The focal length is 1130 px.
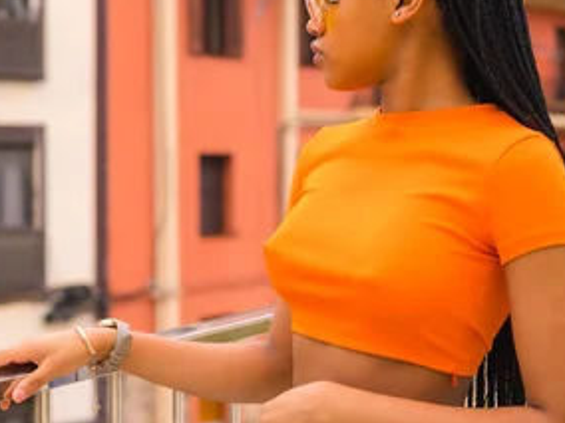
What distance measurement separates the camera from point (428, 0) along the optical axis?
0.72 m

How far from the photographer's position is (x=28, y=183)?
26.3ft

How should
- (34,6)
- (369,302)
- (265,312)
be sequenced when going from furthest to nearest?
(34,6) > (265,312) > (369,302)

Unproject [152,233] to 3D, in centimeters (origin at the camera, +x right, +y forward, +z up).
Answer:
(-99, 859, -17)

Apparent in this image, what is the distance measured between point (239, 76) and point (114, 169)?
4.20 feet

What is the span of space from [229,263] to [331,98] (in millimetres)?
1736

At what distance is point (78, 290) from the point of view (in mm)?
8259

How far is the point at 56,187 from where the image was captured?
8.12 m

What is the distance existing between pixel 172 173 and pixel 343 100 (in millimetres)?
1976

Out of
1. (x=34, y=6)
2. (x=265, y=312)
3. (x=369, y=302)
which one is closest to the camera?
(x=369, y=302)

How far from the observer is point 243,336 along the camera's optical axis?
3.19ft

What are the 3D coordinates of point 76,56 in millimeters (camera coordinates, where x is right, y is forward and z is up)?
(-1478, 8065, 1116)

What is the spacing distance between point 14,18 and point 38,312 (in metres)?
2.11

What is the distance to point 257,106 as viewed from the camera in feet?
29.6

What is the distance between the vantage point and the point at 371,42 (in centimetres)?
73

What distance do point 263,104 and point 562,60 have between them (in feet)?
14.7

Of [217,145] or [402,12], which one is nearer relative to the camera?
[402,12]

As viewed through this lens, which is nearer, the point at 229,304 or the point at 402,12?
the point at 402,12

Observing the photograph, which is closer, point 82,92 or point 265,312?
point 265,312

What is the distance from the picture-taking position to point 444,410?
673 mm

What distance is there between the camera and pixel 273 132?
913 centimetres

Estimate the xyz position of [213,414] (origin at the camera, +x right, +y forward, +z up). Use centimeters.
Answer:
(-52, 860, -154)

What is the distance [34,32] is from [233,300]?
2.68 meters
